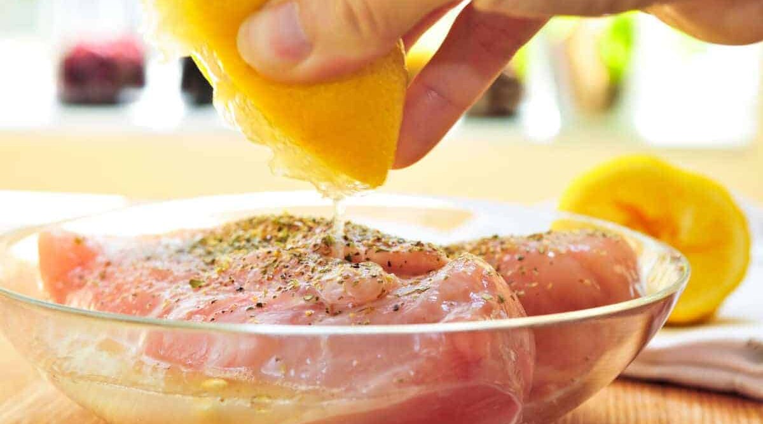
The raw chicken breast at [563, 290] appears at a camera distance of 0.556 m.
